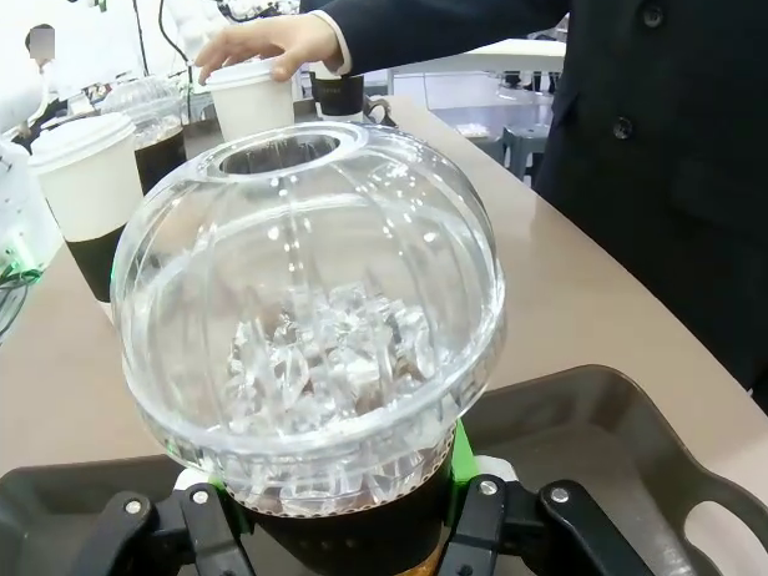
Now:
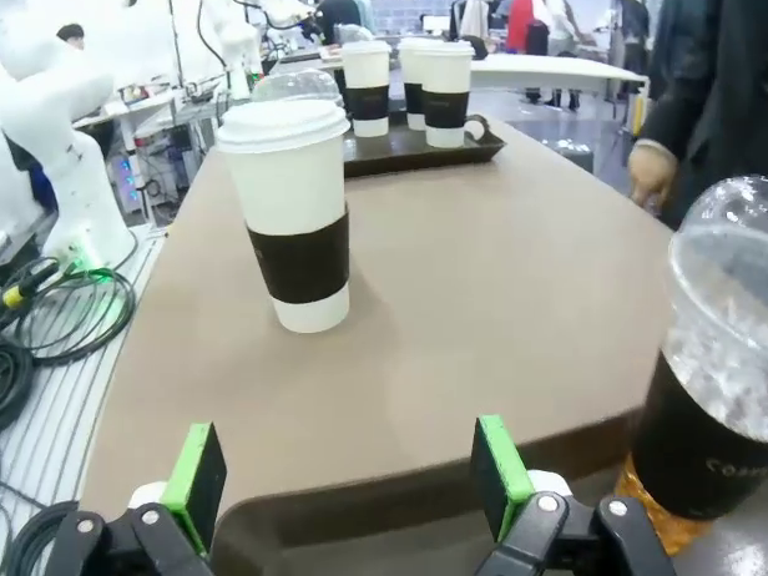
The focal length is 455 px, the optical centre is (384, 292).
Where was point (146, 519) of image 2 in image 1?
on the gripper
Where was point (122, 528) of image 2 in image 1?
on the gripper
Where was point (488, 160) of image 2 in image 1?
hidden
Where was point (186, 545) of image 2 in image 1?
on the gripper
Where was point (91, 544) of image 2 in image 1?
on the gripper
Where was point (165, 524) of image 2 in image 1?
on the gripper
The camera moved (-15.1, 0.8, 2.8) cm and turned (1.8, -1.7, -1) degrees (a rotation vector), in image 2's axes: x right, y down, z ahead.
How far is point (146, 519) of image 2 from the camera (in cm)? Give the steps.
In image 1: it moves with the camera, so can't triangulate
Depth ≈ 8.6 cm
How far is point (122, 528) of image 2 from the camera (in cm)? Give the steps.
In image 1: it moves with the camera, so can't triangulate
Depth ≈ 8.8 cm
